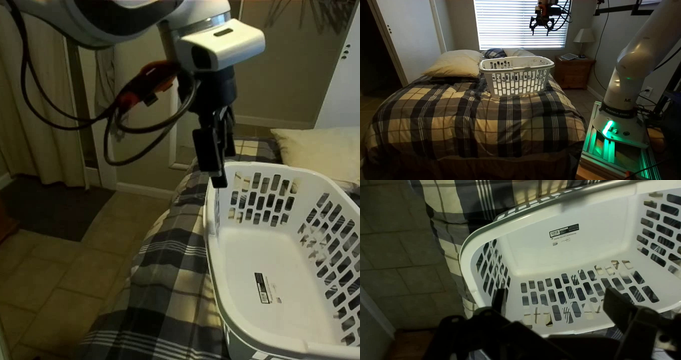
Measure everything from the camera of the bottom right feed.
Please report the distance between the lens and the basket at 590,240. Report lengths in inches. 26.2 in.
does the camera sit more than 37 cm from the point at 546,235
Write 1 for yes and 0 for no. 1
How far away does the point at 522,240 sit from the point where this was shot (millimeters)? 642 mm.
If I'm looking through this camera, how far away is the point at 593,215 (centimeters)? 60.5 cm.
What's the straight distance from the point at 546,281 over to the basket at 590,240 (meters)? 0.222 m.
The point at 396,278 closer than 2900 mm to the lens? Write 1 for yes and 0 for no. 1
